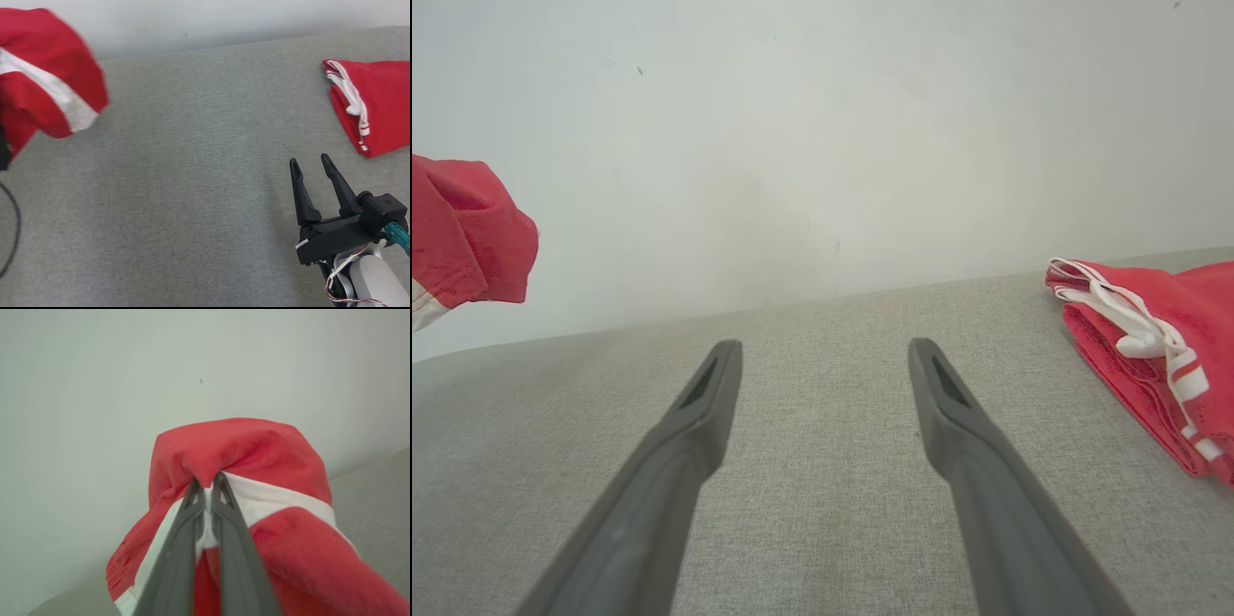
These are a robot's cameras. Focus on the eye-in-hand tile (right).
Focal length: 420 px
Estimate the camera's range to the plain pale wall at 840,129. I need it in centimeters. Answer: approx. 46.5 cm
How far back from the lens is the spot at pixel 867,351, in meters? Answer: approx. 0.291 m
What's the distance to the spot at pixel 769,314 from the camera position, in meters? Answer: approx. 0.387 m
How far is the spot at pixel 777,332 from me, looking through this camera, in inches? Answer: approx. 13.6 in
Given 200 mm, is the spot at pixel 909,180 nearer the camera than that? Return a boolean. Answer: false
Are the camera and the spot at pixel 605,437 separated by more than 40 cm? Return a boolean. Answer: false
